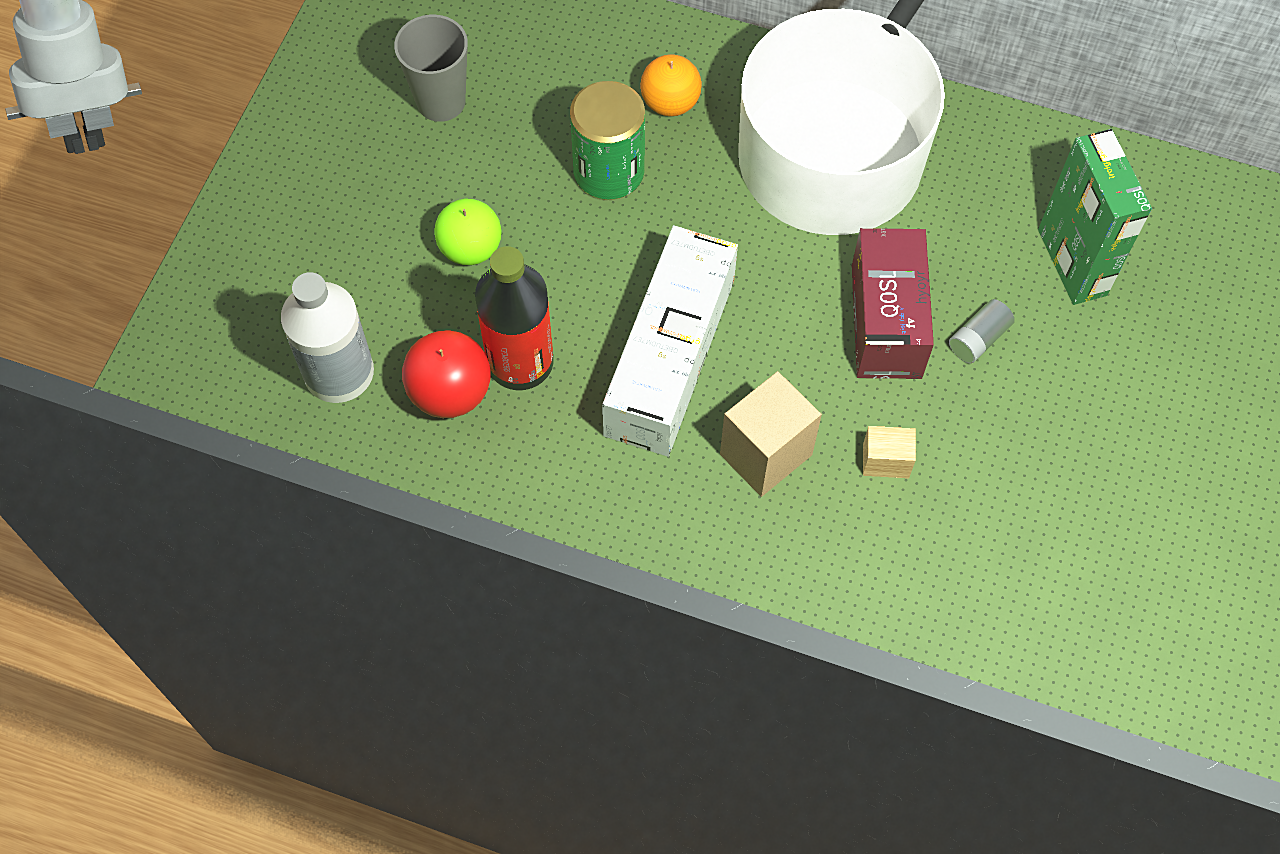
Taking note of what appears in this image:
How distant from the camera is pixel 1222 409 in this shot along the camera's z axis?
1642mm

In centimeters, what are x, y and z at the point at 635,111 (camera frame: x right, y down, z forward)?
(-0.4, -31.0, 165.6)

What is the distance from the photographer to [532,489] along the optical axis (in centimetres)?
160.5

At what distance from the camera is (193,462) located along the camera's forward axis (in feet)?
4.018

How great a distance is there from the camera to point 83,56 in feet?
4.754

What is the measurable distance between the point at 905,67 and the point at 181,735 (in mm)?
1384

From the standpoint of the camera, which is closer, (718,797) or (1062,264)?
(718,797)

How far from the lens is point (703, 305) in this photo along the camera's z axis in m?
1.607

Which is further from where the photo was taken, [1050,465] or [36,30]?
[1050,465]

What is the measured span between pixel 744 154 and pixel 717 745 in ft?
2.039

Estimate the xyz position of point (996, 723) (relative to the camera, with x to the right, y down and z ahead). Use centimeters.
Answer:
(23.8, 19.8, 112.5)

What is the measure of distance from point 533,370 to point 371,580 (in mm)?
350

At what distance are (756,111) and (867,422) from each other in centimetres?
37.5

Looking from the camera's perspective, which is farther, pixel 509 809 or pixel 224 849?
pixel 224 849

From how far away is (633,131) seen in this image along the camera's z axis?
1650 mm

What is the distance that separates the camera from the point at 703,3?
2232 millimetres

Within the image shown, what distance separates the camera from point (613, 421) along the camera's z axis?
5.214ft
